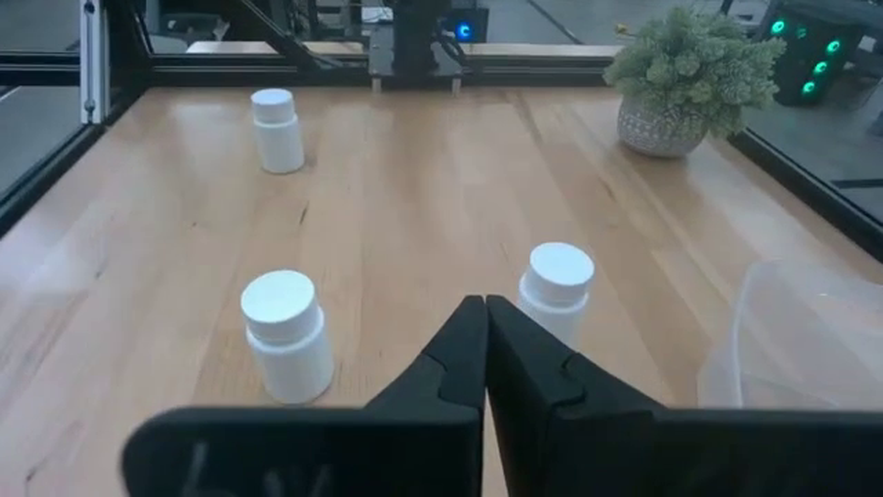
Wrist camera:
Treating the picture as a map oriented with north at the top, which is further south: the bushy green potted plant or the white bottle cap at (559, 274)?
the white bottle cap
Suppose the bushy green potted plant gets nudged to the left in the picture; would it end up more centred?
yes
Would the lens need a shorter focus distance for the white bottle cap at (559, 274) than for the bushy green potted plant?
yes
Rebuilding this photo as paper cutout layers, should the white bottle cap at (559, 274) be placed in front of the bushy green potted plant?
yes
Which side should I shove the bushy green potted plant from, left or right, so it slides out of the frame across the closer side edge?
left
